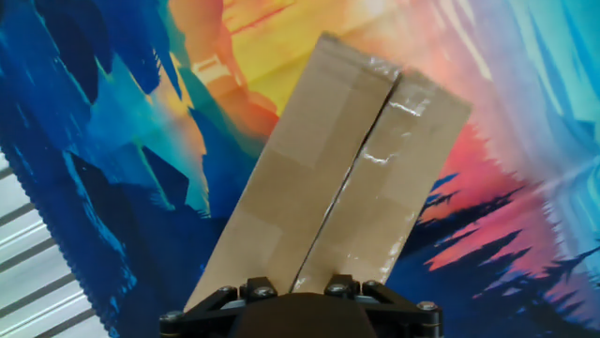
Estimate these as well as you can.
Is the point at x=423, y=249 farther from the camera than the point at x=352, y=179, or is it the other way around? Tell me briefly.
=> I'd go with the point at x=423, y=249.
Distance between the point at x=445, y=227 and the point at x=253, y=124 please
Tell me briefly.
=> It's about 0.216 metres.
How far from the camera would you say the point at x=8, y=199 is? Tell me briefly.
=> 0.412 metres from the camera.
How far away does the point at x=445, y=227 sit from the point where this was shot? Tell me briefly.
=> Depth: 0.424 metres.
